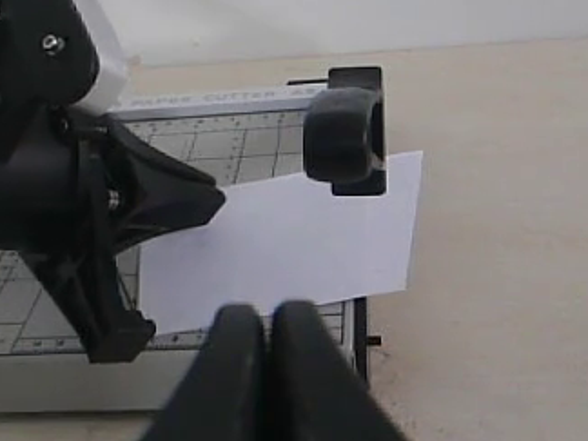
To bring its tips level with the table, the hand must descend 20.5 centimetres.
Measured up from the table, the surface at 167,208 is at 10.3 centimetres.
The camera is 29.0 centimetres above the table.
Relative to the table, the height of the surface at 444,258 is 0.0 centimetres.
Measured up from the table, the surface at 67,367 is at 3.3 centimetres.
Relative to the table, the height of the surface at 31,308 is 3.9 centimetres.
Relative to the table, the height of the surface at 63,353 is 3.9 centimetres.
